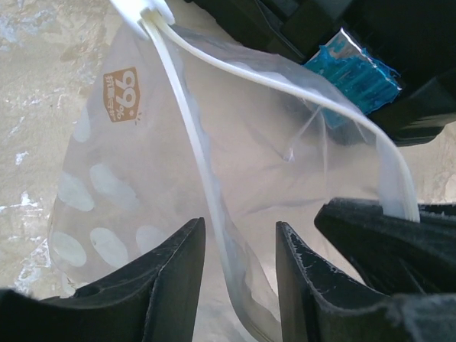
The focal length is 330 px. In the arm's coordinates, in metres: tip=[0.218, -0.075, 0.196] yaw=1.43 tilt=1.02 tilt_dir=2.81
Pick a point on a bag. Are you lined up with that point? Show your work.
Bag: pixel (231, 154)
Spot straight below the gripper: (189, 222)
Error right in the image ≈ 0.041 m
Error up in the image ≈ 0.072 m
Image right, in the arm's axes = (cos(yaw), sin(yaw)) = (cos(1.43), sin(1.43)) = (0.140, 0.990)
Image up, in the arm's axes = (-sin(yaw), cos(yaw)) = (-0.990, 0.140)
Move = error right × image right + error up × image up = 0.041 × (0.140, 0.990) + 0.072 × (-0.990, 0.140) = (-0.066, 0.051) m
New position = tip + move = (0.218, -0.075) + (-0.066, 0.051) = (0.152, -0.024) m
Distance to move = √((-0.066)² + 0.051²) = 0.083 m
Lined up (within 0.02 m)? 0.083 ≥ 0.02, so no
